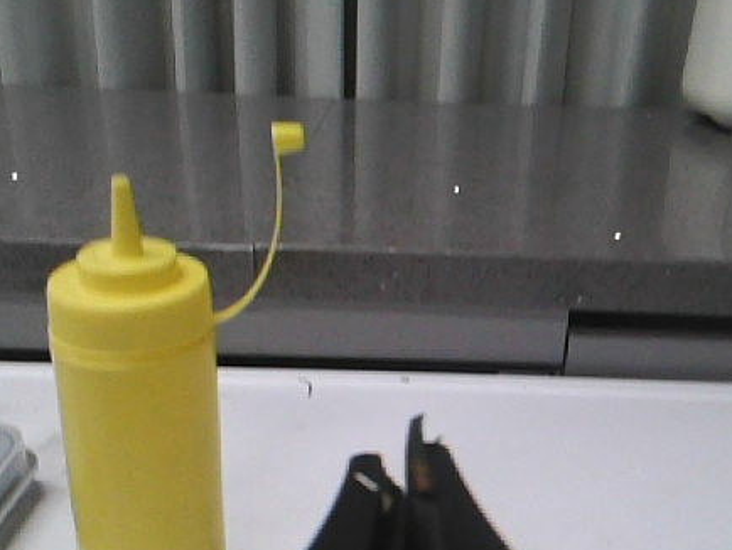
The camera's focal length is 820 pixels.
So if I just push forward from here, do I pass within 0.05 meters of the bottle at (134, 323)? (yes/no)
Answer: No
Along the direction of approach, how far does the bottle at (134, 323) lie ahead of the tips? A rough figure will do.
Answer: 0.19 meters
